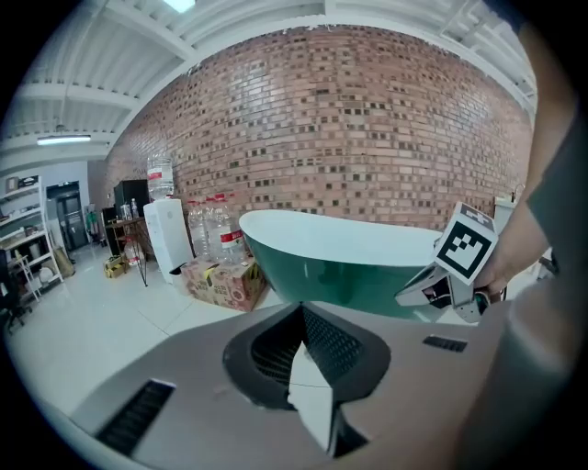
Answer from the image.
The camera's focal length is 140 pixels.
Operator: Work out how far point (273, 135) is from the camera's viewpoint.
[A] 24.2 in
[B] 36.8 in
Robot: B
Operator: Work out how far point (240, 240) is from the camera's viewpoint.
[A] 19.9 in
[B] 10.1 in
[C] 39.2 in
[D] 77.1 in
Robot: C
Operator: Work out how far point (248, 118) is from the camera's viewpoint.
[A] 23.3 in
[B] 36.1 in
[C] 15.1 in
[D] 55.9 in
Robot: B
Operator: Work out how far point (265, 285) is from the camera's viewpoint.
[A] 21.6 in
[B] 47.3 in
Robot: B
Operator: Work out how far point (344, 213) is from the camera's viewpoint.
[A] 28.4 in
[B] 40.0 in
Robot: B
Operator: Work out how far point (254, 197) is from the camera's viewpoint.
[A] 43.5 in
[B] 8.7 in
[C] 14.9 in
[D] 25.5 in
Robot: A
